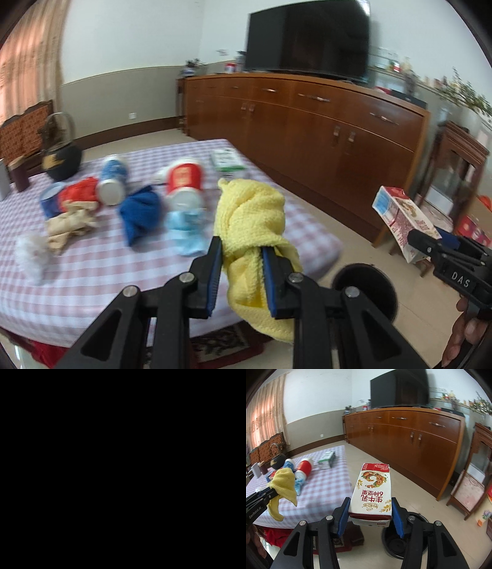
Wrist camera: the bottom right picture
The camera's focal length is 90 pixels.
**Width across the red-and-white milk carton seen at (373, 489), please.
1) 2 cm 2) 20 cm 3) 10 cm 4) 5 cm**
4) 5 cm

**From the camera's point of view, is the long wooden sideboard seen at (407, 438) or the black trash bin seen at (399, 542) farther away?
1) the long wooden sideboard 2) the black trash bin**
1) the long wooden sideboard

